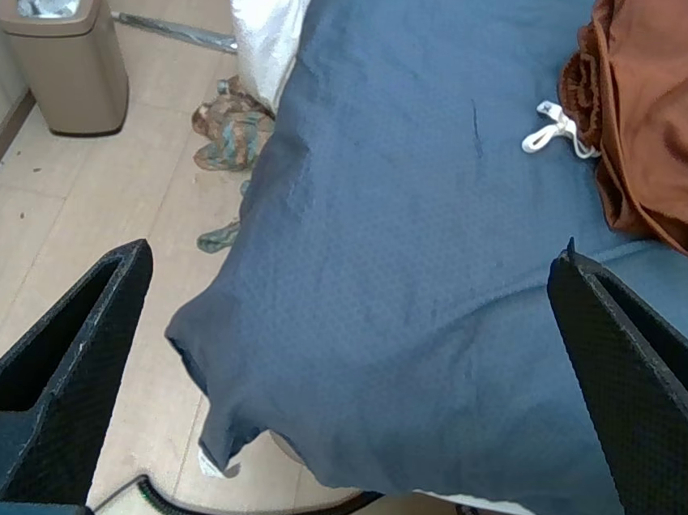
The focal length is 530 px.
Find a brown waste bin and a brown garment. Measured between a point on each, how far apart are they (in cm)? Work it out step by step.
Brown waste bin: pixel (65, 46), depth ≈ 92.0 cm
Brown garment: pixel (677, 101), depth ≈ 45.5 cm
Offset across the image ≈ 79.6 cm
Depth offset = 92.0 - 45.5 = 46.5 cm
Distance = √(offset across the image² + depth offset²) = √(79.6² + 46.5²) = 92.2 cm
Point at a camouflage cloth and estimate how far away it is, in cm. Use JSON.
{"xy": [233, 121], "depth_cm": 114.4}
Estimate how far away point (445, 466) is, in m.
0.412
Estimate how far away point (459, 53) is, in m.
0.515
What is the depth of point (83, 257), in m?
0.972
